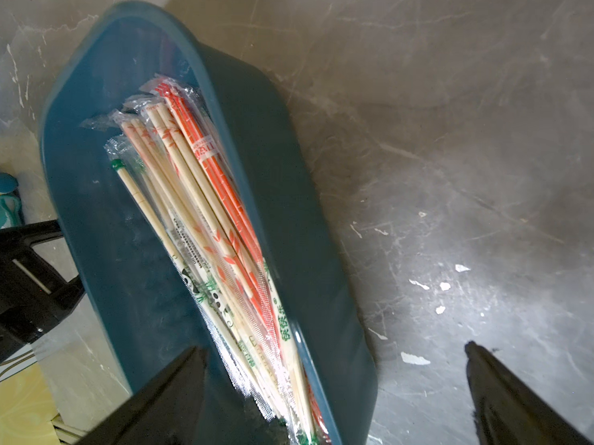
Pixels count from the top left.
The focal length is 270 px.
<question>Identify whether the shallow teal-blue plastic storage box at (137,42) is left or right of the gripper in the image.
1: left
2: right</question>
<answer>1: left</answer>
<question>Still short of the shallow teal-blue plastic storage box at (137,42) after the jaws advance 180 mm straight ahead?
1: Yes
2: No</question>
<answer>2: No</answer>
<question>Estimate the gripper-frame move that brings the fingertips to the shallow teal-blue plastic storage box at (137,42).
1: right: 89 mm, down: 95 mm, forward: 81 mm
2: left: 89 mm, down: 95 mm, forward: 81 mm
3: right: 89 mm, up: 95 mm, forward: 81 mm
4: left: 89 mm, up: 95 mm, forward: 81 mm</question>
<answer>4: left: 89 mm, up: 95 mm, forward: 81 mm</answer>
